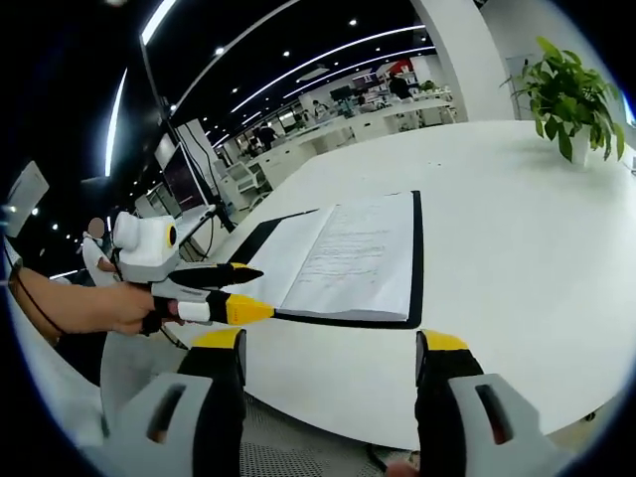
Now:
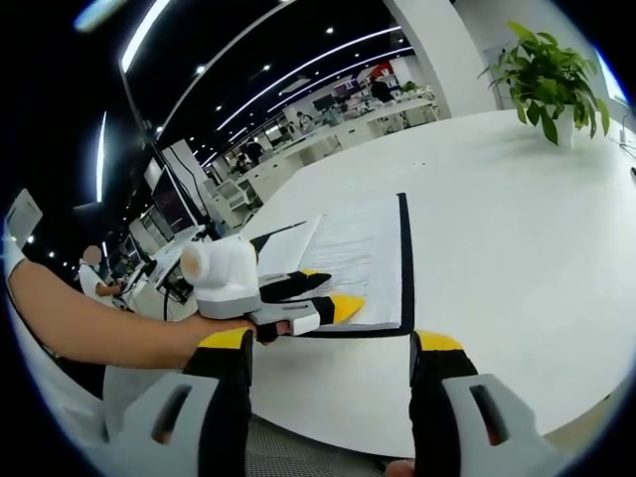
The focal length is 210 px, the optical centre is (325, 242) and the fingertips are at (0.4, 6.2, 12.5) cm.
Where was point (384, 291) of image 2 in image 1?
[393, 284]
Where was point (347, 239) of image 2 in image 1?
[360, 230]
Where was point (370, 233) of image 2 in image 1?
[384, 226]
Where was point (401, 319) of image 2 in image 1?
[409, 313]
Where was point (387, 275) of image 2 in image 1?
[397, 268]
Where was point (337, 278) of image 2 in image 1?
[347, 267]
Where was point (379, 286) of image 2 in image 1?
[389, 279]
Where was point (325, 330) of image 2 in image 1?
[331, 317]
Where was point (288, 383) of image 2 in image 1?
[289, 367]
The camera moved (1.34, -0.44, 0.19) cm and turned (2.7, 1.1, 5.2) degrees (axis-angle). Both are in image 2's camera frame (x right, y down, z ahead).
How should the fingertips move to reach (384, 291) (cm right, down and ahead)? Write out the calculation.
In image 1: (393, 284)
Lens distortion: small
Without the rotation = (393, 284) rotated by (-2.7, -1.1, -5.2) degrees = (393, 288)
Shift in x = 393 - 384 = 9 px, too small to triangulate
Depth ~ 24.7 cm
Right of the camera ~ 7.2 cm
Down from the camera ~ 6.0 cm
Offset = (right, down, depth) - fingertips = (7.2, 6.0, 24.7) - (0.4, 6.2, 12.5) = (6.8, -0.2, 12.2) cm
Between the fingers? no
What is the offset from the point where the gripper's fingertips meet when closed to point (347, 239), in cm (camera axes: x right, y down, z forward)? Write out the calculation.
In image 1: (360, 230)
Lens distortion: small
Without the rotation = (360, 230) rotated by (-2.7, -1.1, -5.2) degrees = (355, 237)
Shift in x = 355 - 347 = 8 px, too small to triangulate
Depth ~ 37.9 cm
Right of the camera = (x - centre x) * depth / focal length = (347 - 325) * 37.9 / 210 = 4.0 cm
Down from the camera = (y - centre y) * depth / focal length = (239 - 242) * 37.9 / 210 = -0.5 cm
Offset = (right, down, depth) - fingertips = (4.0, -0.5, 37.9) - (0.4, 6.2, 12.5) = (3.6, -6.7, 25.4) cm
Between the fingers? no
